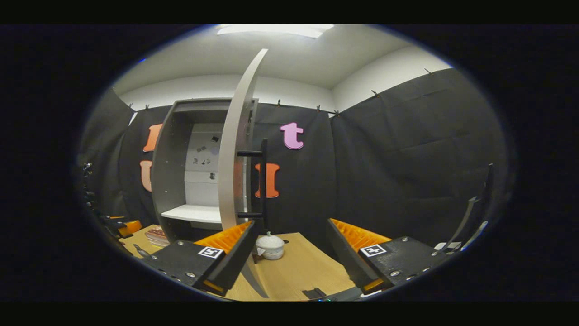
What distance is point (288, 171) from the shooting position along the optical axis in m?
1.156

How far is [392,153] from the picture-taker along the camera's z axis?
0.782 metres

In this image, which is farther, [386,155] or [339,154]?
[339,154]

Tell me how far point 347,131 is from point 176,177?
1.381 metres

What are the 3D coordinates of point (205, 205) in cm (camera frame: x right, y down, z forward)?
(-51.1, 26.6, 72.8)

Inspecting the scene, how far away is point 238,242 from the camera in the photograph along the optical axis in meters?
0.092

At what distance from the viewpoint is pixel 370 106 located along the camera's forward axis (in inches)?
38.27

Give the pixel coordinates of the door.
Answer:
(233, 150)

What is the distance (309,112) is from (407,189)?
1.194m

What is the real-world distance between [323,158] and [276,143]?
1.462 feet

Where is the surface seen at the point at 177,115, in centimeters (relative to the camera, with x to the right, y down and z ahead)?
(-56.9, -29.5, 51.5)

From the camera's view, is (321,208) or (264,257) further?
(321,208)

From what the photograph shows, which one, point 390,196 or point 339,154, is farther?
point 339,154

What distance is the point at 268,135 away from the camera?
122.3 centimetres

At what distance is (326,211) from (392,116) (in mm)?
1015

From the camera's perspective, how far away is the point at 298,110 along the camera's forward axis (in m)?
1.373

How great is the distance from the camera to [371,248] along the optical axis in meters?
0.068

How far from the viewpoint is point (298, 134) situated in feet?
4.180
